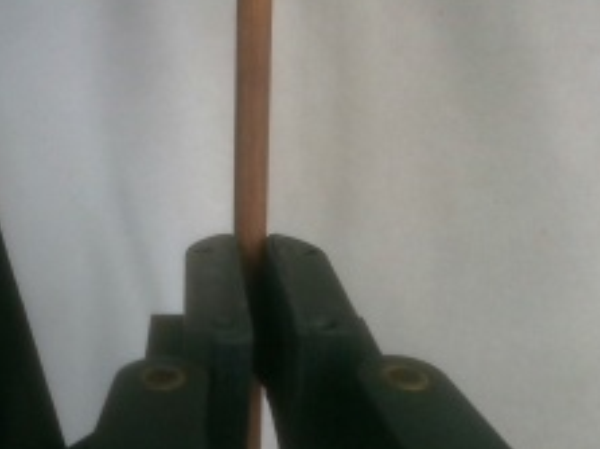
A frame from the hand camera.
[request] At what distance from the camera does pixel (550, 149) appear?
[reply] Around 7.7 in.
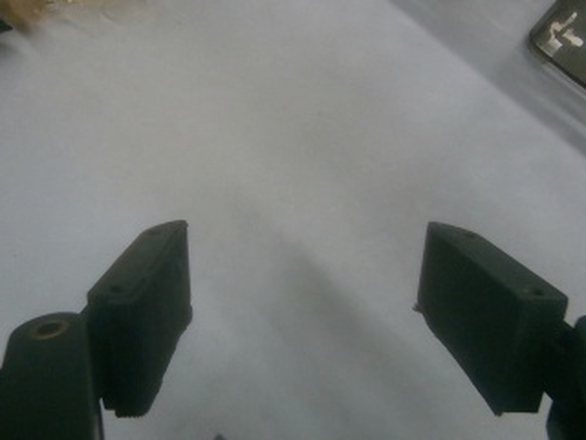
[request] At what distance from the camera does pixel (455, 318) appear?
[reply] Around 3.4 in.
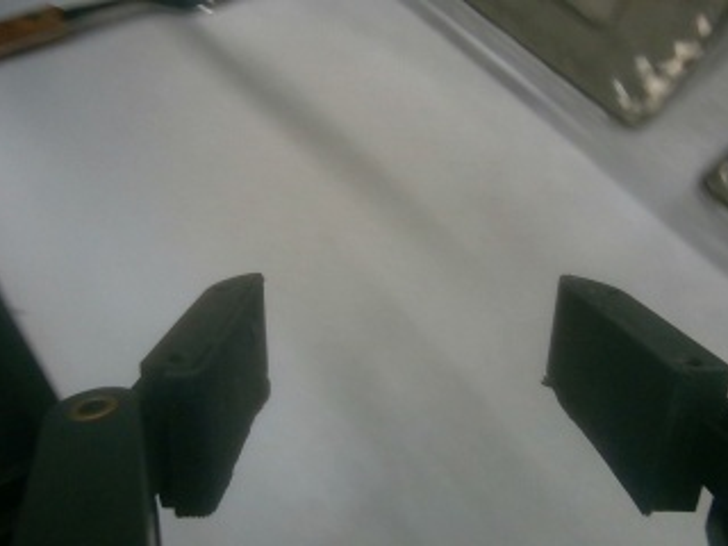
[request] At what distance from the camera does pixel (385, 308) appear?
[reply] Around 7.1 in.
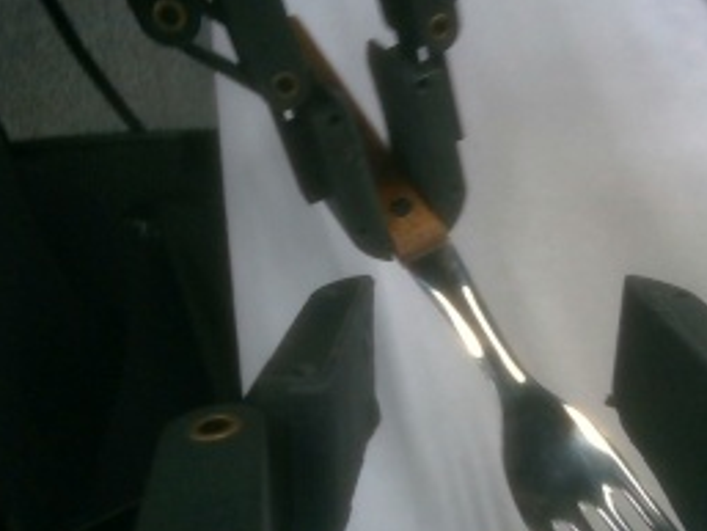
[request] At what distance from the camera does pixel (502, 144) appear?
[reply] Around 8.4 in.
